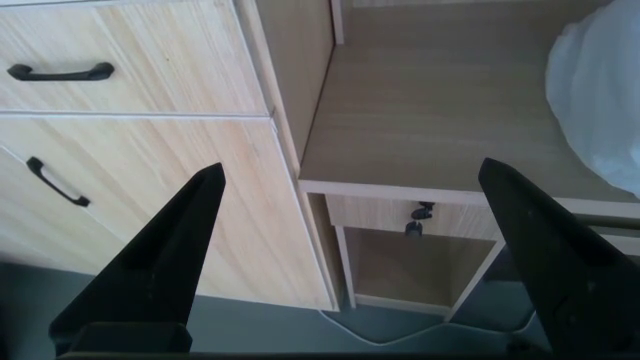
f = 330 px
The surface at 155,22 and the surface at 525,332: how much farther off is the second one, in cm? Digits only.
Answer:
63.9
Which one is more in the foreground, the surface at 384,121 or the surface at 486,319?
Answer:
surface at 384,121
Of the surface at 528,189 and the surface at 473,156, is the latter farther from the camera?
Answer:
yep
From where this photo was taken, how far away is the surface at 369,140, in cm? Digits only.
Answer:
47.1
